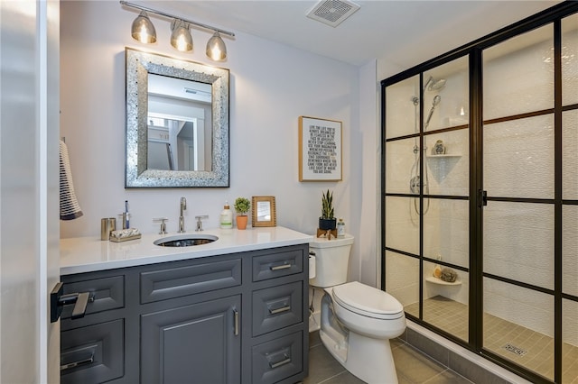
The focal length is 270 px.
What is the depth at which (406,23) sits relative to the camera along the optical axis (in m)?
1.83

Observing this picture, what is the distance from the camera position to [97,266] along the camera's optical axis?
108 centimetres

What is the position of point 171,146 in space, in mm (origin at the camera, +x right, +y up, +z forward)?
(-747, 289, 1736)

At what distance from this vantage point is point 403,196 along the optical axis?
7.61 feet

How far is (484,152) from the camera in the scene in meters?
1.81

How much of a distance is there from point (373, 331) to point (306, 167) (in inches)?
48.8

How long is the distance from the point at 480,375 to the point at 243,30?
272cm

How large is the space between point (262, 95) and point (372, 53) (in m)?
1.01

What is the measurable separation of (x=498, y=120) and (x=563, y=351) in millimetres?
1360

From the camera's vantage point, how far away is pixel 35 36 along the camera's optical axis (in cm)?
51

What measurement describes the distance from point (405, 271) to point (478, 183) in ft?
2.97

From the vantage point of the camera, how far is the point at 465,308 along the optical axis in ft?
6.28

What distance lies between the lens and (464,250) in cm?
193

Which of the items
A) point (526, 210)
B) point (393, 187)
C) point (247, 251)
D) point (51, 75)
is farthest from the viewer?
point (393, 187)

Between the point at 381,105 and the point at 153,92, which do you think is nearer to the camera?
the point at 153,92

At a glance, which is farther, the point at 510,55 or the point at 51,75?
the point at 510,55

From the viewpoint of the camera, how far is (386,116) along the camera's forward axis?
240cm

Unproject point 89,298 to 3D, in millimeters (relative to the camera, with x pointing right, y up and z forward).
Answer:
(-781, -420, 1074)

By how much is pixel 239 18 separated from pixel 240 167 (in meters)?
0.98

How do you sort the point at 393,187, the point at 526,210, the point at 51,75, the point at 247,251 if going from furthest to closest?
the point at 393,187, the point at 526,210, the point at 247,251, the point at 51,75

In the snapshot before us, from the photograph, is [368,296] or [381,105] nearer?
[368,296]

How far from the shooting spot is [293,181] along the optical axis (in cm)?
220

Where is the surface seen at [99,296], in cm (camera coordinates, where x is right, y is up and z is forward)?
(-76, -42, 110)
